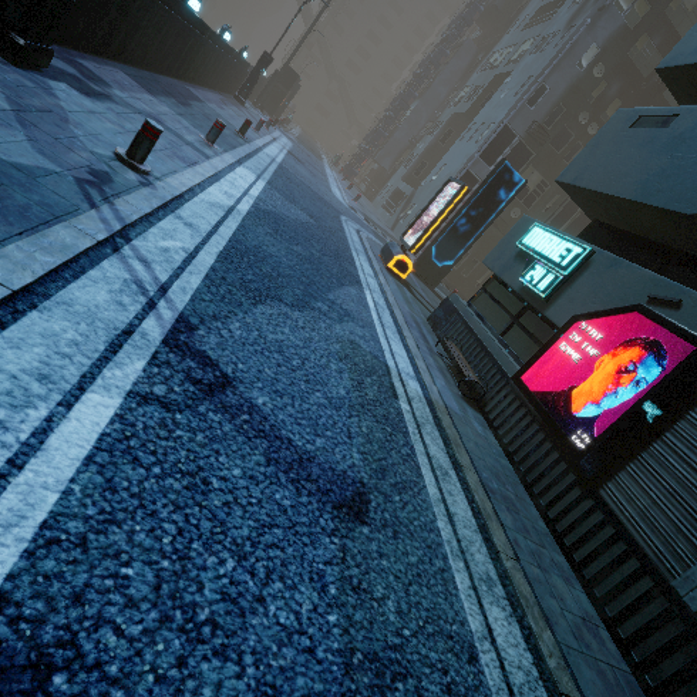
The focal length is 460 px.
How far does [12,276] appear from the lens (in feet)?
9.88

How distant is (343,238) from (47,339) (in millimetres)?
11074

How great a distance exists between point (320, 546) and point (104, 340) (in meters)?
1.94

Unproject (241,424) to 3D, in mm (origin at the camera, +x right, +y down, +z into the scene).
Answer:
(-758, 545, 3368)

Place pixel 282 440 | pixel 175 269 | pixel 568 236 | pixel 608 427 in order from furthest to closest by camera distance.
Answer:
pixel 568 236 > pixel 608 427 > pixel 175 269 > pixel 282 440

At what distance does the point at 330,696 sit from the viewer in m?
2.19

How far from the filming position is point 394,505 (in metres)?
3.85

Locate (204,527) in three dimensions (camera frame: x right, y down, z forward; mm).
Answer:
(-747, 937, 2488)

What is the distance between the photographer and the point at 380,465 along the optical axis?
4.22m

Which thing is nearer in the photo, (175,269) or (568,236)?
(175,269)

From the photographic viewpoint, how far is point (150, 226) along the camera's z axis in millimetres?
5087

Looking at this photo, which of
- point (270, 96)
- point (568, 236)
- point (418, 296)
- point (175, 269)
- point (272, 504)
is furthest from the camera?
point (270, 96)

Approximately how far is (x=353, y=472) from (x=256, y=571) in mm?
1460

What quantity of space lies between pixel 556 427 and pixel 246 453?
16.0 ft

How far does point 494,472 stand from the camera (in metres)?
5.97

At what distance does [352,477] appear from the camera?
12.4 ft

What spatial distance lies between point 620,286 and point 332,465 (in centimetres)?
578

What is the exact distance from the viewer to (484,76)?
103 feet

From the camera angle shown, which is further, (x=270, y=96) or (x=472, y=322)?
(x=270, y=96)

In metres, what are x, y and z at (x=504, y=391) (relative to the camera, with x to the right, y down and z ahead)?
(2.74, 0.75, 7.74)

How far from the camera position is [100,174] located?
523 cm

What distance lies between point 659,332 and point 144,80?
41.1 ft

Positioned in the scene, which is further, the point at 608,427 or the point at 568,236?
the point at 568,236
